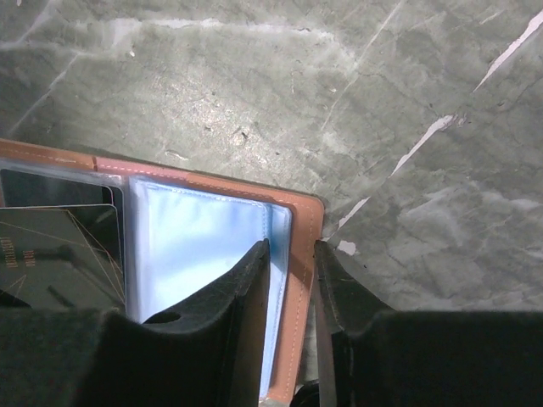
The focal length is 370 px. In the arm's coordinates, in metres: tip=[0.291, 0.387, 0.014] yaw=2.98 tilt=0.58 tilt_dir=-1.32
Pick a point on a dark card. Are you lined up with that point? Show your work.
Dark card: pixel (41, 252)
Going straight down, the gripper lands at: (294, 244)
Gap right in the picture ~ -0.096 m
Gap up in the picture ~ 0.001 m
Picture right, in the arm's axes = (cos(yaw), sin(yaw)) = (cos(2.98), sin(2.98)) = (-0.987, 0.161)
Picture up, in the arm's axes = (-sin(yaw), cos(yaw)) = (-0.161, -0.987)
Move = gap right * picture right + gap up * picture up = -0.096 * (-0.987, 0.161) + 0.001 * (-0.161, -0.987) = (0.095, -0.016) m
New position = tip + move = (0.291, 0.387) + (0.095, -0.016) = (0.386, 0.371) m
Length of the move = sqrt(0.095**2 + (-0.016)**2) = 0.096 m
Lined up (within 0.02 m)? 0.096 >= 0.02, so no
